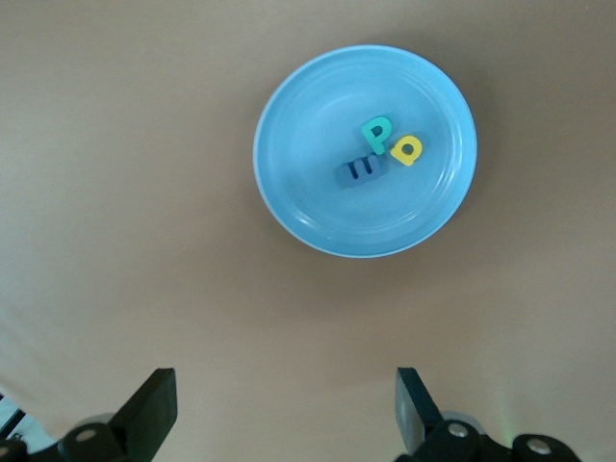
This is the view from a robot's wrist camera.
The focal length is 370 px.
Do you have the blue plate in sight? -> Yes
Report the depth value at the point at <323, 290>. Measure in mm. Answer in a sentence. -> As far as I can tell, the point at <323, 290> is 438 mm from the camera.
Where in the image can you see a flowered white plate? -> This photo doesn't show any flowered white plate.
